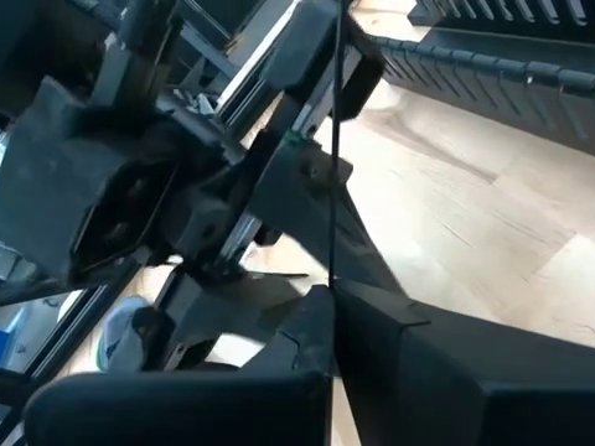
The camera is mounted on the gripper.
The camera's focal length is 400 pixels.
- spatial distance the spot at pixel (301, 29) to the spot at pixel (29, 87) (inches): 4.2
- the spot at pixel (521, 300) depth estimate (inches): 6.1
- camera-to-spot at pixel (460, 271) distance (inches): 7.0
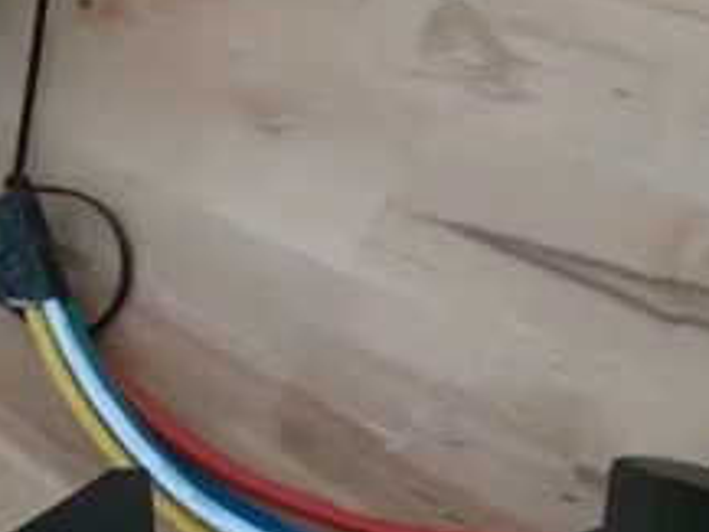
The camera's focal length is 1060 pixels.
- spatial distance the spot at pixel (606, 106) to the spot at pixel (96, 266) (inches): 5.6
- the spot at pixel (96, 266) depth estimate (inches): 11.4
- camera-to-spot at pixel (606, 106) distance (inches): 9.1
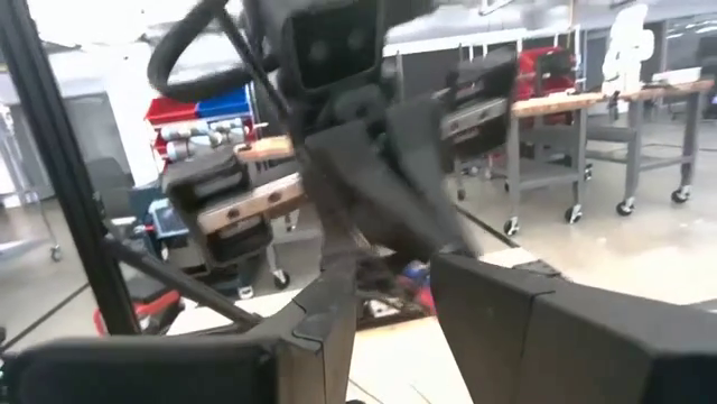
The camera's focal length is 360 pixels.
- spatial distance the spot at pixel (620, 208) to the spot at pixel (292, 63) (inches): 143.0
- the spot at pixel (213, 132) depth estimate (inches): 101.1
- camera-to-spot at pixel (631, 46) distance (inches): 105.8
